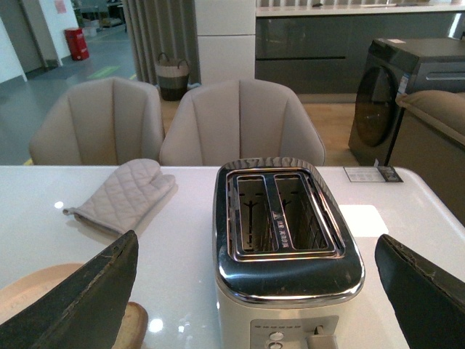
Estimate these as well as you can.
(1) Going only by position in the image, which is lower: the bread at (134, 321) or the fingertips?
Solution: the bread at (134, 321)
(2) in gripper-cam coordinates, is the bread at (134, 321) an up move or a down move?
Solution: down
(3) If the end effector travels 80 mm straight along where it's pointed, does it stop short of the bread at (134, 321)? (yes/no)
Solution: yes
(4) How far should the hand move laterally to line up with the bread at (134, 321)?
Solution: left: 135 mm
